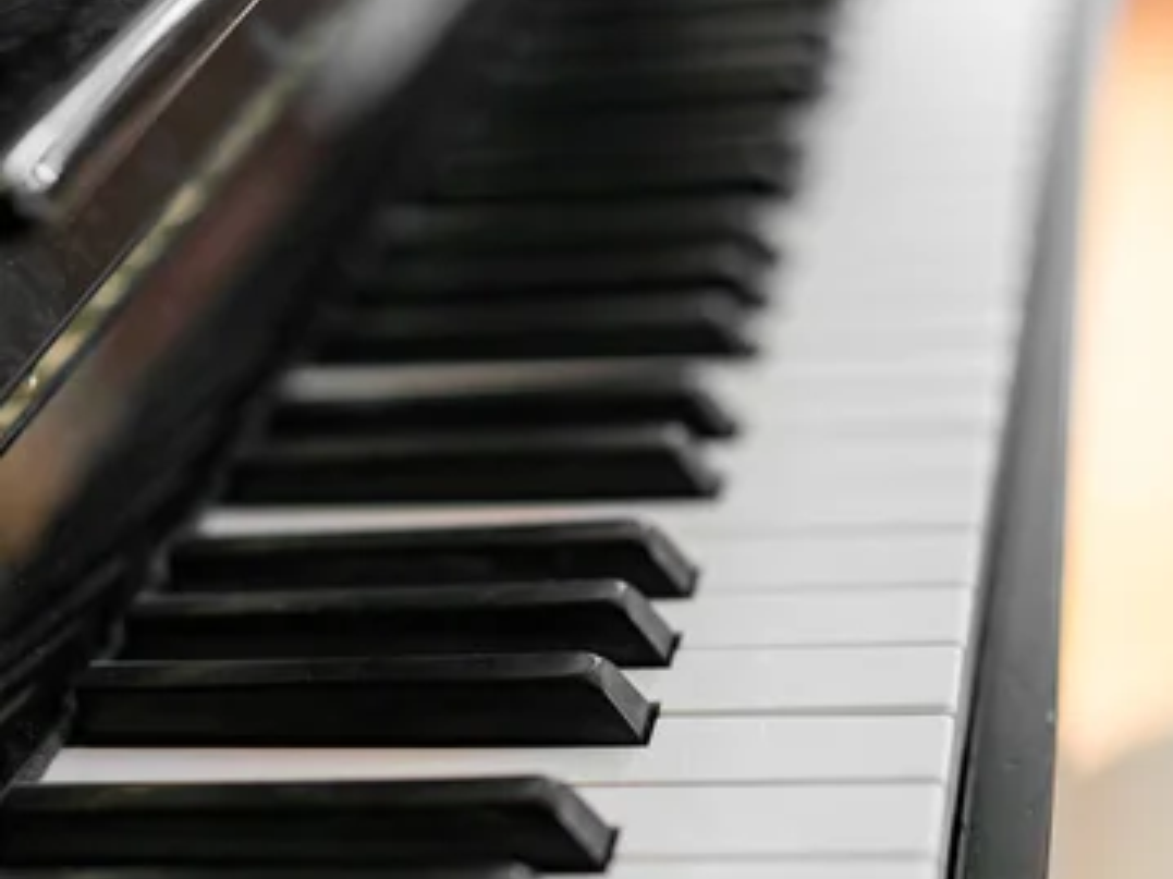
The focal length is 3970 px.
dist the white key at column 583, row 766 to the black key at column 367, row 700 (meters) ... 0.038
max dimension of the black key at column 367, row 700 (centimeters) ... 9.1
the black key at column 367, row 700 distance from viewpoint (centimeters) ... 63.5
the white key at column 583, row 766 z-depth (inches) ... 24.5
